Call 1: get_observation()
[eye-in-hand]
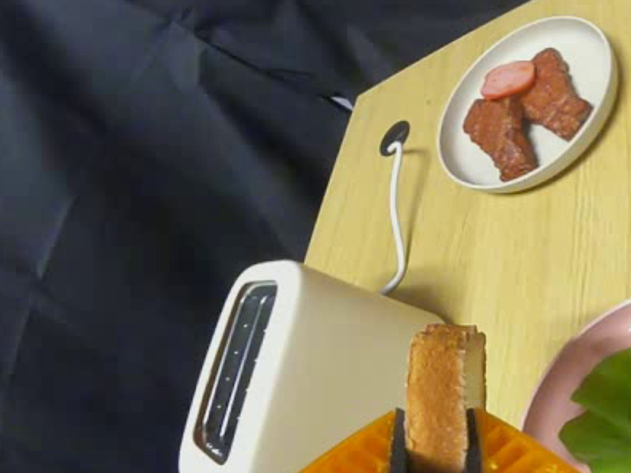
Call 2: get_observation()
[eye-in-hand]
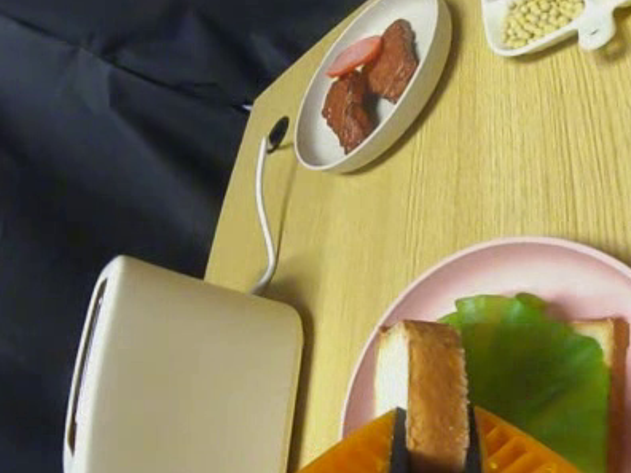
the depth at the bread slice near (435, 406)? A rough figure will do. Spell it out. Five inches
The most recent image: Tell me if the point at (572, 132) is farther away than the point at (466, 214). No
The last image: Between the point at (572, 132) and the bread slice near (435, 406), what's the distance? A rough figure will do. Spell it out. Eight inches
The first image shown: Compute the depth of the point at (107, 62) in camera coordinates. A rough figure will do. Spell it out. Thirty-eight inches
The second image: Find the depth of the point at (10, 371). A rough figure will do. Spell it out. Thirty-three inches
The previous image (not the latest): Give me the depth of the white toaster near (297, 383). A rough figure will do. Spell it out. Thirteen inches
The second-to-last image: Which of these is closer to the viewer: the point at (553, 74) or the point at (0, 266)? The point at (553, 74)
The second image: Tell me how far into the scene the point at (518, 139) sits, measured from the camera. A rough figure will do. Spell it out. Eleven inches
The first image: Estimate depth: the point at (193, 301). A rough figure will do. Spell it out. Thirty-nine inches
